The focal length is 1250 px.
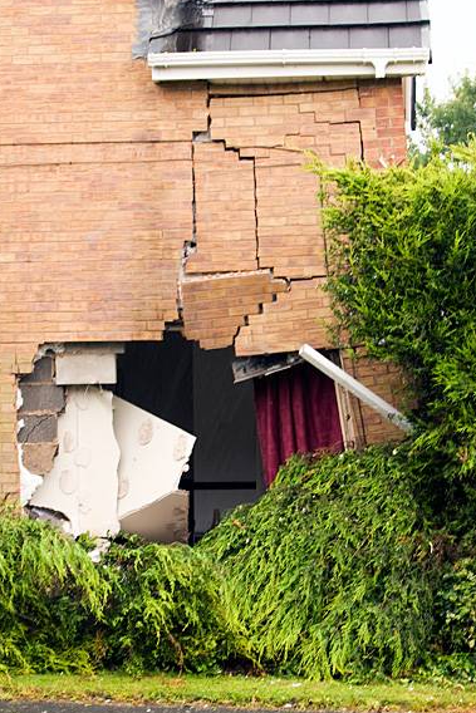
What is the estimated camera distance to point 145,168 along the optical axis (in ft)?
33.2

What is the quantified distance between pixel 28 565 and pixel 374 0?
5.26m

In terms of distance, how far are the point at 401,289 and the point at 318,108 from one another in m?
2.21

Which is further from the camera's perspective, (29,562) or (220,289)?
(220,289)

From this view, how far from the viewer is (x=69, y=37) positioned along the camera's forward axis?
10294 millimetres

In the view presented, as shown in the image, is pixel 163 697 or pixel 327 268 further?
pixel 327 268

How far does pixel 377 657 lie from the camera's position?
8227 millimetres

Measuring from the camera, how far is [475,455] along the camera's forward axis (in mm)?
8358

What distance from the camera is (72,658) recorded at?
8.23m

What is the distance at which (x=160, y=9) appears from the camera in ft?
33.8

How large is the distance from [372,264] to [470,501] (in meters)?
1.81

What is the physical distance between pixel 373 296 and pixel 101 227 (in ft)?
8.51

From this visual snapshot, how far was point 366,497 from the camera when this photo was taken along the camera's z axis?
8850 millimetres

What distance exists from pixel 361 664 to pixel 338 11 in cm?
517

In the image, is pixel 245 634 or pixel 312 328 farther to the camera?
pixel 312 328

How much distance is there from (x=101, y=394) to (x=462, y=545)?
3281mm

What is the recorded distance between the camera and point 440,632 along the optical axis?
8.42m

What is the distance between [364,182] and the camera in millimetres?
8653

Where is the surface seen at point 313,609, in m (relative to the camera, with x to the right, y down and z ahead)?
(0.52, 1.73, 8.53)

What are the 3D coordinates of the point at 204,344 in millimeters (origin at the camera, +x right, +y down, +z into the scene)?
(-272, -96, 10010)

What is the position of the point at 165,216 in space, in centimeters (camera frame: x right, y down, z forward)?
(-59, -113, 1007)
